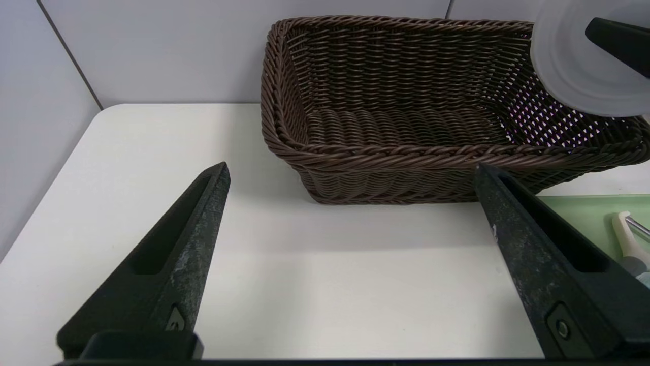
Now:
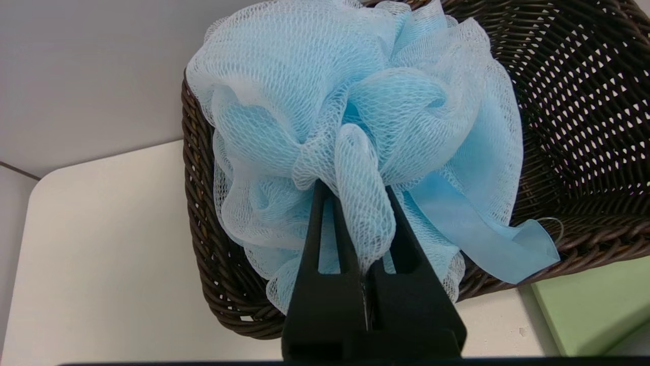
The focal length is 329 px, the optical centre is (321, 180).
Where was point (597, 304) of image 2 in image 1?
hidden
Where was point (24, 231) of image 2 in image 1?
[80, 138]
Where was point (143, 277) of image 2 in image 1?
[176, 185]
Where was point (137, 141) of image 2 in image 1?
[198, 94]
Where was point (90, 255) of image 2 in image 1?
[133, 163]
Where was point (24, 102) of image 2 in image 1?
[140, 30]
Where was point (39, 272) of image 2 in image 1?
[84, 167]
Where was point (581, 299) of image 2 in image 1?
hidden
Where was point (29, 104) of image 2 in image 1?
[142, 33]
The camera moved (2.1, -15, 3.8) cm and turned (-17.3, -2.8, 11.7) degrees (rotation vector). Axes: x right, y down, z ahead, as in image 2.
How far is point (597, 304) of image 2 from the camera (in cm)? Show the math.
Same point in image 1: hidden, so can't triangulate
Estimated depth ≈ 23.4 cm
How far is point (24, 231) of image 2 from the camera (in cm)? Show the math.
Same point in image 1: (80, 138)
Lens distortion: small
Without the rotation = (80, 138) rotated by (17.3, 2.8, -11.7) degrees = (76, 86)
Parallax in y = 86 - 231 = -145 px
Pixels from centre = 86 - 180 = -94 px
Depth = (focal length * move down - pixels from centre * move ahead) / parallax = (329 * (-15) - (-94) * 3.8) / (-145) = (-4935 - (-357.2)) / (-145) = -4577.8 / (-145) = 31.6 cm
